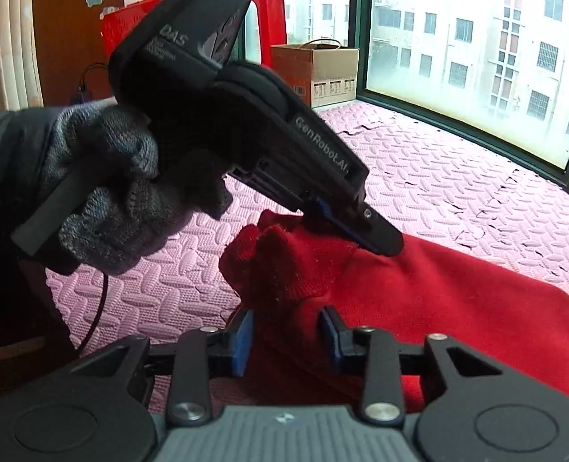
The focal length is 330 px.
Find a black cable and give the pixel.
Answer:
(103, 296)

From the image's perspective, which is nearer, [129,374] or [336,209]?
[129,374]

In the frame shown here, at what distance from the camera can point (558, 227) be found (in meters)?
0.347

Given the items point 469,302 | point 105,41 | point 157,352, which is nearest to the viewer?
point 157,352

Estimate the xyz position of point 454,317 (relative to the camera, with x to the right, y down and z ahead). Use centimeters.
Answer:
(10.2, 5.2, 17.5)

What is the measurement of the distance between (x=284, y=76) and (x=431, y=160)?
17.38 inches

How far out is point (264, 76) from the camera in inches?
4.99

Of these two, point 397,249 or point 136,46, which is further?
point 397,249

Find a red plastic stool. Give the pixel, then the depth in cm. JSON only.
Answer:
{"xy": [275, 9], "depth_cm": 69.0}

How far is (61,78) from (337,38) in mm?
831

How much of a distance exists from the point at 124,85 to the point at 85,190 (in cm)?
5.5

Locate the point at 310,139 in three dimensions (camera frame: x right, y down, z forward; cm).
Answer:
(1.1, -3.9, 13.8)

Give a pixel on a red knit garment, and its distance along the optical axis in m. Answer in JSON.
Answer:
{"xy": [462, 310], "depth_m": 0.178}

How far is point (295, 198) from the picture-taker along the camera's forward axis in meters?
0.222

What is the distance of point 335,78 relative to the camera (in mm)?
733

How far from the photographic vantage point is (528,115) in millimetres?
513

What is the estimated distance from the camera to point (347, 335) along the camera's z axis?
102 millimetres

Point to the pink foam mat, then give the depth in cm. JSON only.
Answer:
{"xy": [440, 176], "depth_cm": 44.1}

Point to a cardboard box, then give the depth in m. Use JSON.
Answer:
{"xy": [316, 70], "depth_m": 0.684}

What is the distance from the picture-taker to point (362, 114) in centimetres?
66.3

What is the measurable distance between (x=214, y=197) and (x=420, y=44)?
733 millimetres

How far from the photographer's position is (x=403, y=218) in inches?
13.90
